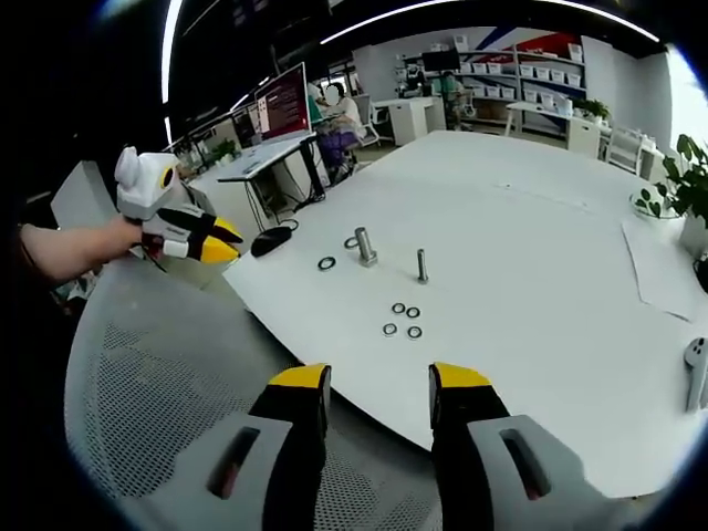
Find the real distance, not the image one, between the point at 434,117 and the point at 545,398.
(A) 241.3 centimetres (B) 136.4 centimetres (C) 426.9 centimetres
C
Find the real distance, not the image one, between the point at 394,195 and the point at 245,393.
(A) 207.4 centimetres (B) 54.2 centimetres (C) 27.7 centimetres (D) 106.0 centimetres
B
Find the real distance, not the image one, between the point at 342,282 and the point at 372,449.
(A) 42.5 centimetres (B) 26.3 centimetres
B
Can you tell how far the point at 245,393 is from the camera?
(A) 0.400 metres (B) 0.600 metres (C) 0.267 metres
C
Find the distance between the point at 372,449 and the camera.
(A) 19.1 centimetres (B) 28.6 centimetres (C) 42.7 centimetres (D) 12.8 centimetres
A
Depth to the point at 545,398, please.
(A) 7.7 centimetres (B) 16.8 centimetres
B
